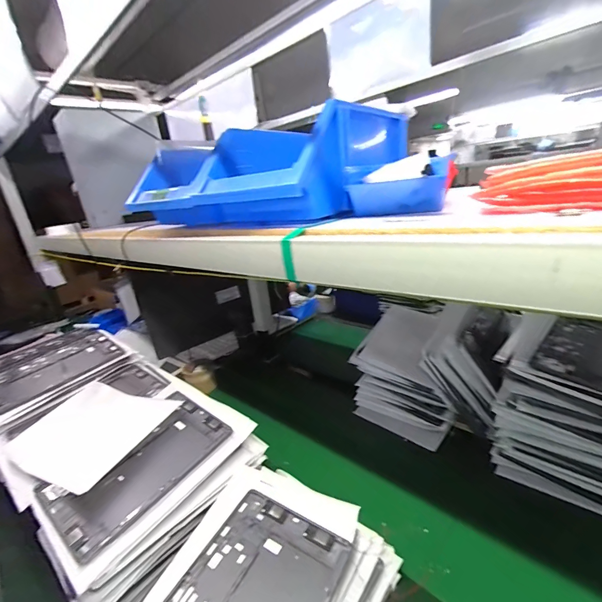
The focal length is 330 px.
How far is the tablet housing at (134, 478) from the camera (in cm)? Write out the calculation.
Edges: (56, 531), (219, 419)
Physical size ≈ 31.7 cm
Size in pixels = sqrt((219 - 56)^2 + (531 - 419)^2) = 198 px
Depth = focal length * physical size / size in pixels = 330 * 31.7 / 198 = 52.8 cm
